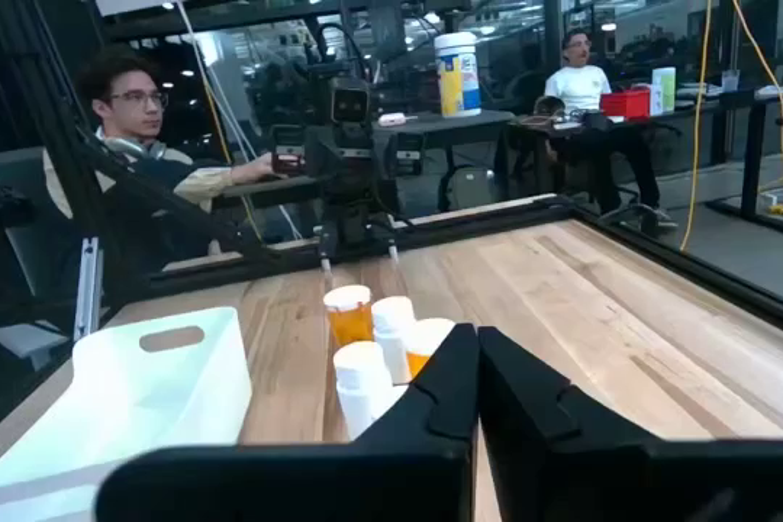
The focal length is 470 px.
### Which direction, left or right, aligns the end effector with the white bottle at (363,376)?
left

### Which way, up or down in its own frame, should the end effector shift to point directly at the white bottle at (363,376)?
down

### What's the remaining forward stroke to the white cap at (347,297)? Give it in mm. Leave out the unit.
320

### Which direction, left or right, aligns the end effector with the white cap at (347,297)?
left

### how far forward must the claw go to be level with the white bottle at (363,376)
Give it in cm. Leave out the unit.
19

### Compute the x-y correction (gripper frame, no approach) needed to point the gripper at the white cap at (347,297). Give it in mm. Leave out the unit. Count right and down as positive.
(-98, 137)

